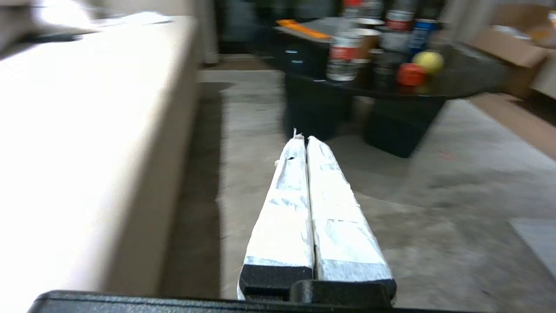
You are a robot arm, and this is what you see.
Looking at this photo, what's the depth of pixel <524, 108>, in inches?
About 68 inches.
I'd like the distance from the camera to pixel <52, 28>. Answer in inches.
About 39 inches.
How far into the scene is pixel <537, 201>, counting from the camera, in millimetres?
About 1080 millimetres.
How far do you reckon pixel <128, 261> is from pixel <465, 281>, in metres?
About 0.89 metres.
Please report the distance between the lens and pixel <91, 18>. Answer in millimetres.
About 1070 millimetres.
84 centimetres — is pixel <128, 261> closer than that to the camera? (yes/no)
Yes.
